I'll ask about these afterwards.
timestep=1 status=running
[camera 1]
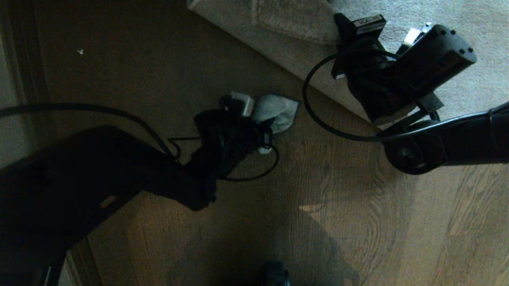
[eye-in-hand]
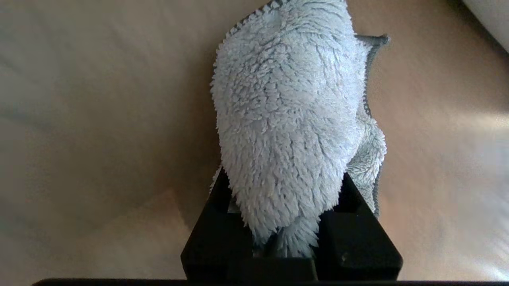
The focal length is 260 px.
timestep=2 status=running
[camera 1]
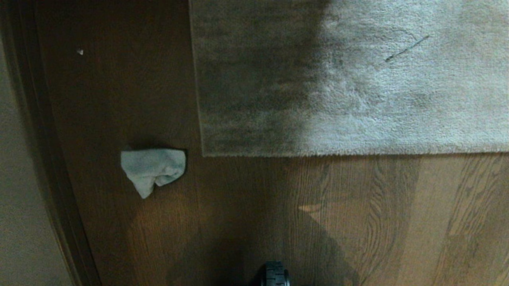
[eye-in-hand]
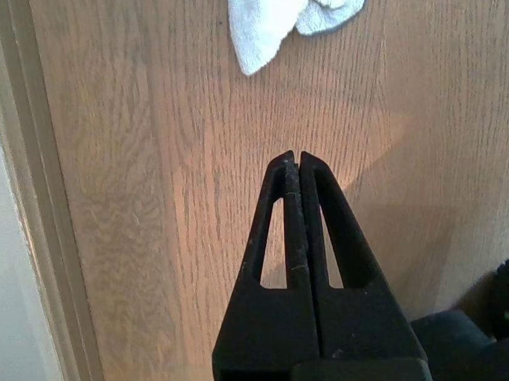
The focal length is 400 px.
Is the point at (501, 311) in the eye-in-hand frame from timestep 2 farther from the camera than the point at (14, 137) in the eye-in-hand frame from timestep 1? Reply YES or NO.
YES
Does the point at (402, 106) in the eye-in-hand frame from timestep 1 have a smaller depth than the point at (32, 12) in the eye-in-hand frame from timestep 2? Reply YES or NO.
YES
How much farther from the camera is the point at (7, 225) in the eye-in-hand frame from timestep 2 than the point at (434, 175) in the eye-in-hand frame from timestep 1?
248 millimetres
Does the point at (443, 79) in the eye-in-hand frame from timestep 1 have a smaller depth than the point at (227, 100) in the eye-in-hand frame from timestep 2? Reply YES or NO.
YES
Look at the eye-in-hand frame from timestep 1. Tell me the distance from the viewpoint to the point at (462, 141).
181 millimetres
